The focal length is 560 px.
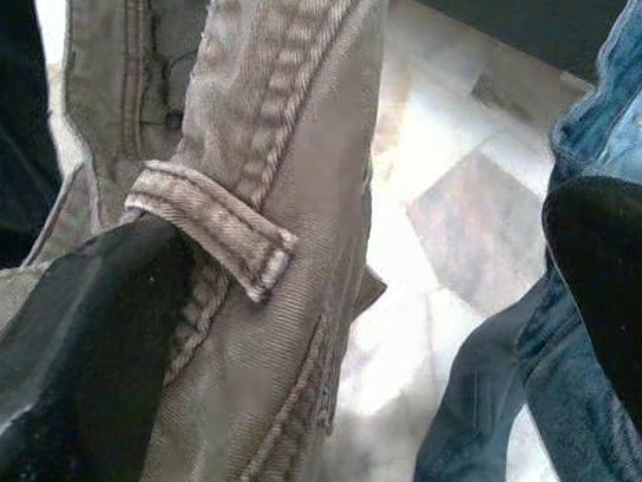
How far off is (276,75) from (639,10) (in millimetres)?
225

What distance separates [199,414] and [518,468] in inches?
27.89

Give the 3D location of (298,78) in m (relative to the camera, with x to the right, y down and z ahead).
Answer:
(-0.004, -0.028, 0.096)

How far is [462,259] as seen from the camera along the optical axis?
0.848m

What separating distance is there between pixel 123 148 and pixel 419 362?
676 millimetres

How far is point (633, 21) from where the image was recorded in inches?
9.80

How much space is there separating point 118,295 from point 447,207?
851mm

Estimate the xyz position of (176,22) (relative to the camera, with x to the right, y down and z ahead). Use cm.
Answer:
(-4.1, -6.2, 15.8)

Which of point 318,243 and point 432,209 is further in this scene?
point 432,209

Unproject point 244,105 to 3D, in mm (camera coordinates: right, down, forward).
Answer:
(-14, -24, 101)

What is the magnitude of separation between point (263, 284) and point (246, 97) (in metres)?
0.034

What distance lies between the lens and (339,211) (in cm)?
10.2

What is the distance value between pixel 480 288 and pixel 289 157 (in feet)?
2.539

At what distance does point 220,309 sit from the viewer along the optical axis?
98mm

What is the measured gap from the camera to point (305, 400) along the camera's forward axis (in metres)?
0.096

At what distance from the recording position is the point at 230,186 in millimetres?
102

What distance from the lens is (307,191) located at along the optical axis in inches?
3.93

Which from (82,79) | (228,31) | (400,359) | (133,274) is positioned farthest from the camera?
(400,359)

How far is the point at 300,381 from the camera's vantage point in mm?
96

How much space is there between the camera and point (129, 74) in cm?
15.7

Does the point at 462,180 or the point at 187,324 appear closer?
the point at 187,324

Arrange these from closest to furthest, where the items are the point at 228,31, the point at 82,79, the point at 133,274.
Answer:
the point at 133,274
the point at 228,31
the point at 82,79
